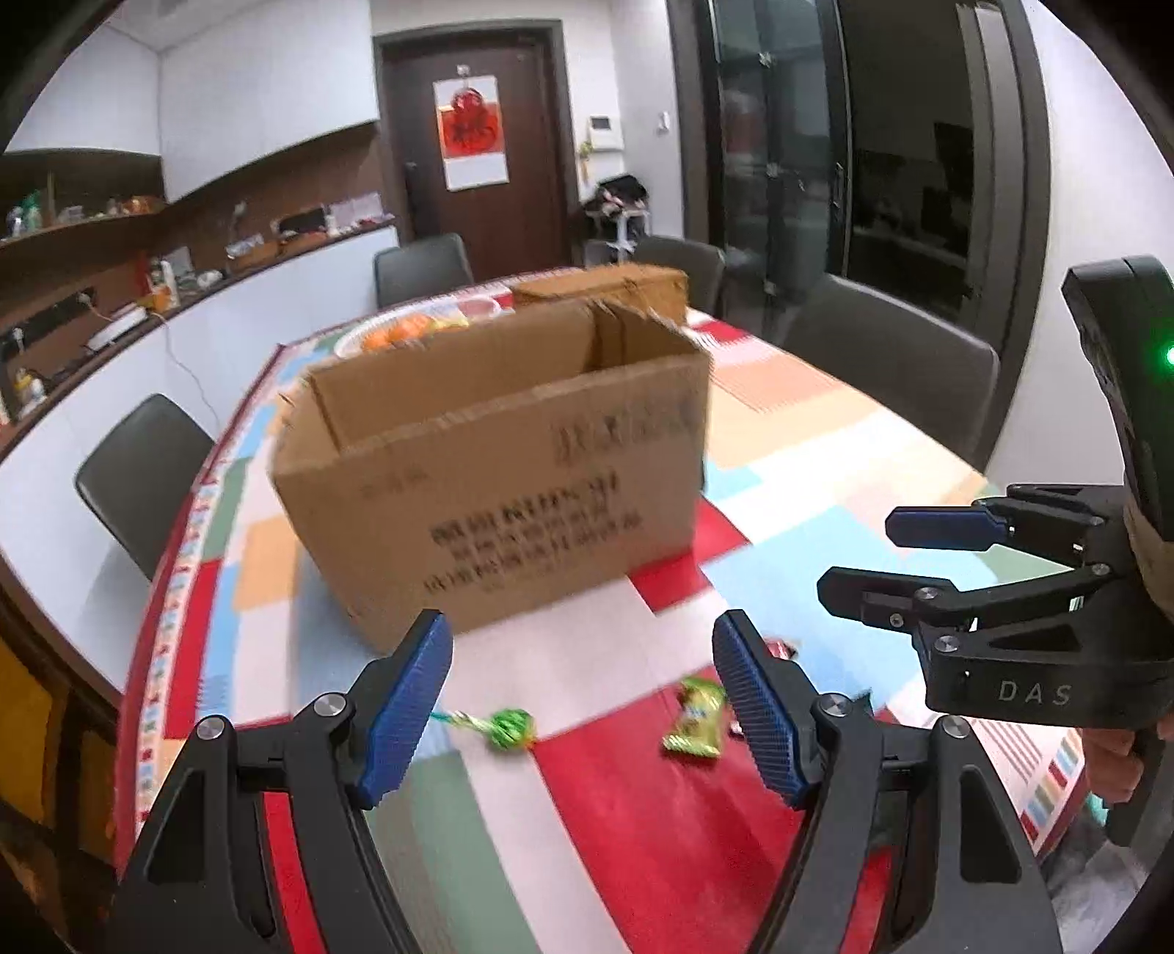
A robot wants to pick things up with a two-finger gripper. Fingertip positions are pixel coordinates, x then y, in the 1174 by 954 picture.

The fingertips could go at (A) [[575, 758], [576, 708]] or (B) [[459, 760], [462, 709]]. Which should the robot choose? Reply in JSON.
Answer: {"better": "B", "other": "misses"}

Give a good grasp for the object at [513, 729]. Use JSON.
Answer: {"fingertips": [[442, 724], [553, 746]]}

